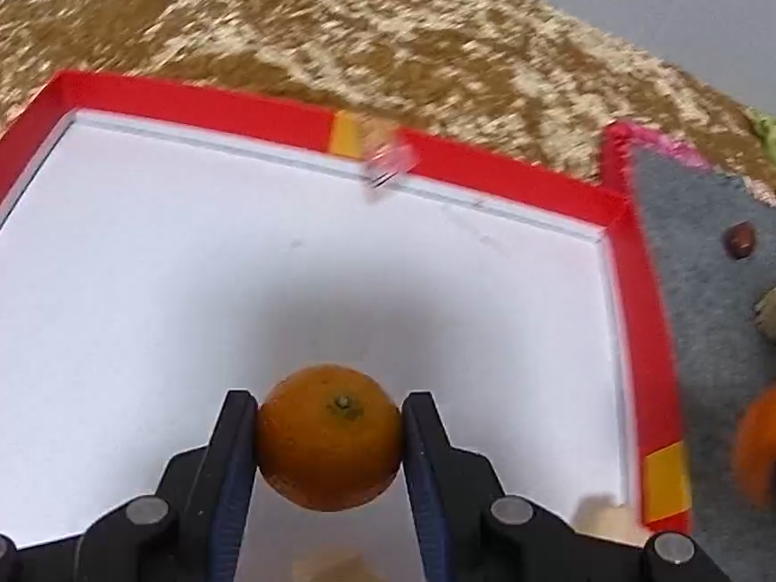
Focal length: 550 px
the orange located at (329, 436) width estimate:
1.1 in
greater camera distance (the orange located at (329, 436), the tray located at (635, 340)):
The tray
